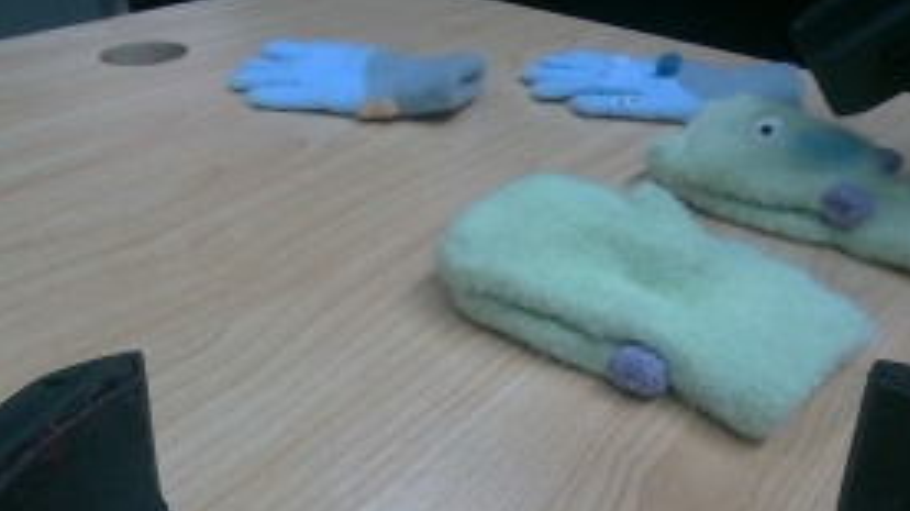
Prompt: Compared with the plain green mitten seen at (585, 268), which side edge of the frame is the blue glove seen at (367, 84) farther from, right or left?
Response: Right.

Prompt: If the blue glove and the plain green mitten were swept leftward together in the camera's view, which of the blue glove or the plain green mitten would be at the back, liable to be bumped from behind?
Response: The plain green mitten.

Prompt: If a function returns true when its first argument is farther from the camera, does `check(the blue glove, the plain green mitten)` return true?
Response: Yes.

